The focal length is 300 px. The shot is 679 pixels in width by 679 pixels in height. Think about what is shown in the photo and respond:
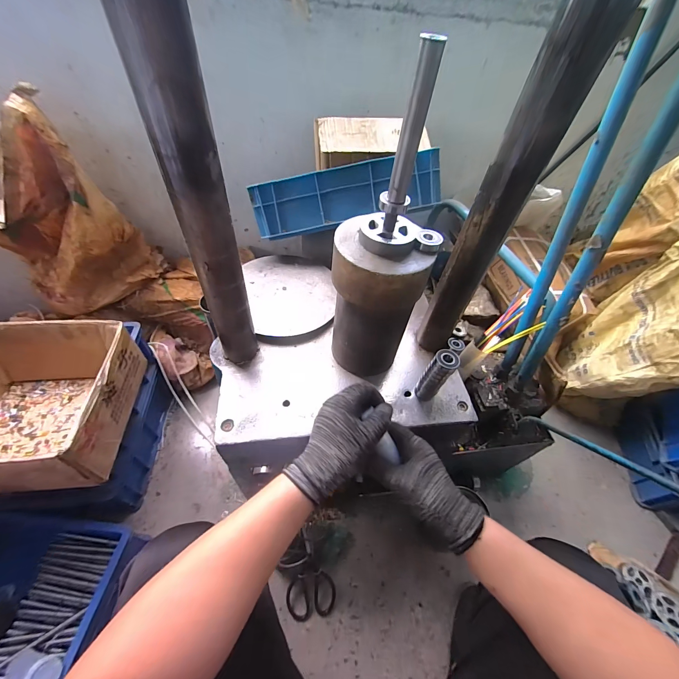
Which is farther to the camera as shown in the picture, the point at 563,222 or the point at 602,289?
the point at 602,289

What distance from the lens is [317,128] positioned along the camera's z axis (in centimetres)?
67.3

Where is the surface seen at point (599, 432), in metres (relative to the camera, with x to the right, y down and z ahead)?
(0.907, 0.322, 1.057)

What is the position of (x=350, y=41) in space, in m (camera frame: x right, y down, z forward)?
(0.026, -0.712, 0.726)

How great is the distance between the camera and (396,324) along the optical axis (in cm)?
53.1

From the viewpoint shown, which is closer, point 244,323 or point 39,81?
point 244,323

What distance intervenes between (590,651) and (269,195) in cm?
82.9

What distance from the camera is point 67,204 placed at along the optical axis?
0.761 m

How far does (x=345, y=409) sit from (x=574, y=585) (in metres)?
0.290

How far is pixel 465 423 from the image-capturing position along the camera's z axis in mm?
550

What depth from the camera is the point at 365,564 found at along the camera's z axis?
30.04 inches

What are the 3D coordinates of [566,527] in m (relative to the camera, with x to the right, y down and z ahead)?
(0.634, 0.524, 0.848)

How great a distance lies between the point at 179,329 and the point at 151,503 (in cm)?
49.9

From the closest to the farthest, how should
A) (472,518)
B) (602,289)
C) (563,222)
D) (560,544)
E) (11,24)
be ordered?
(472,518)
(560,544)
(563,222)
(11,24)
(602,289)

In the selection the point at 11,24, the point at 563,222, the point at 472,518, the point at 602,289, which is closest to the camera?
the point at 472,518

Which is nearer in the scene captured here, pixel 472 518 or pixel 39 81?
pixel 472 518

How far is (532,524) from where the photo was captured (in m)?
0.848

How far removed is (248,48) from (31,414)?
0.951m

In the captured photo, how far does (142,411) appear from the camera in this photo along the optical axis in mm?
824

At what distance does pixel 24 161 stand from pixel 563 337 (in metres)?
1.588

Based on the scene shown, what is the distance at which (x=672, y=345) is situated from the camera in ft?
2.233

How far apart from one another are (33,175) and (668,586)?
184.7 cm

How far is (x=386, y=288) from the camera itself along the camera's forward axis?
40.6 centimetres
